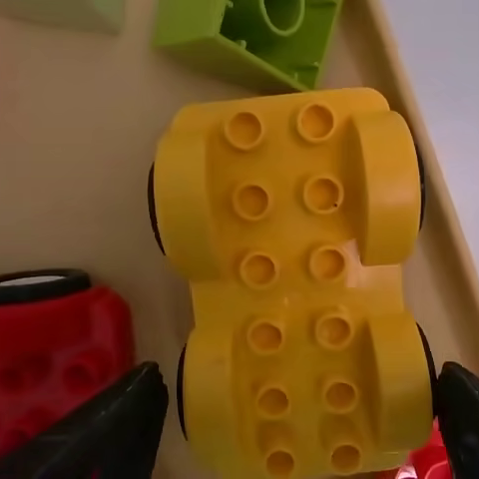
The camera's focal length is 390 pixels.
L/R offset from the gripper to the light green block at (202, 42): left by 2.1 cm
fingers-to-red wheeled block at (48, 370) vertical offset, gripper frame: up by 0.2 cm
Cam-frame end effector up/down to face the light green block at (202, 42): up
TCP lateral offset to the red wheeled block at (48, 370): left by 6.2 cm
the light green block at (202, 42) forward offset from the gripper tips along the tool axis: 2.5 cm
